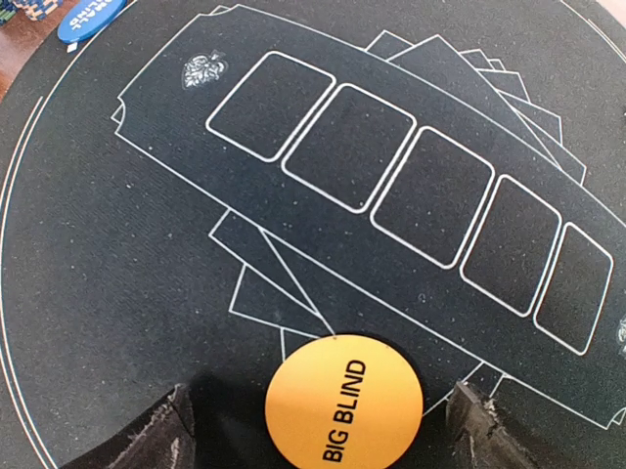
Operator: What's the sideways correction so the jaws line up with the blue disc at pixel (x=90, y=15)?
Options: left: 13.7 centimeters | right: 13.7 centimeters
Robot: left: 13.7 centimeters
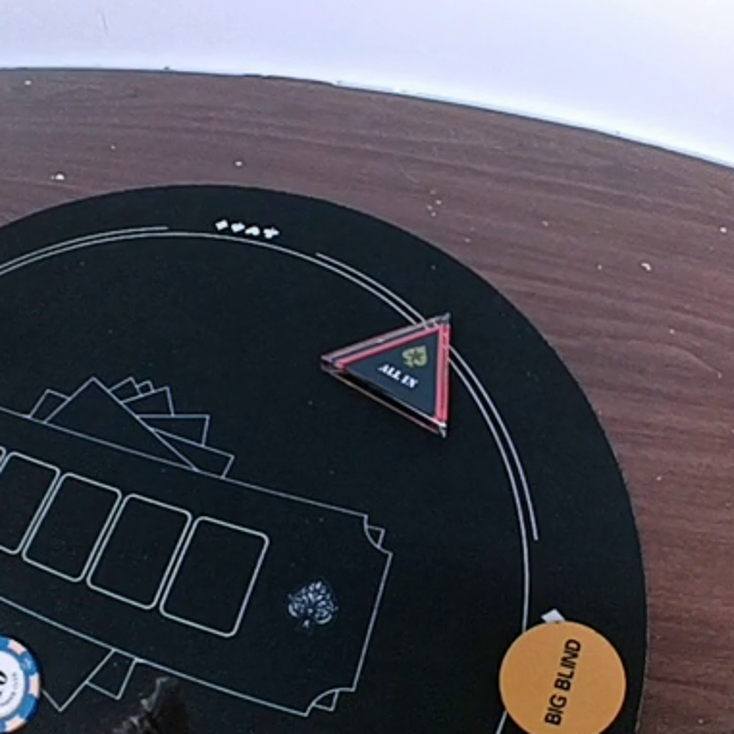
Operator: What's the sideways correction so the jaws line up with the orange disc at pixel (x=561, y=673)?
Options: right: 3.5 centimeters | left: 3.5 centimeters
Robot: right: 3.5 centimeters
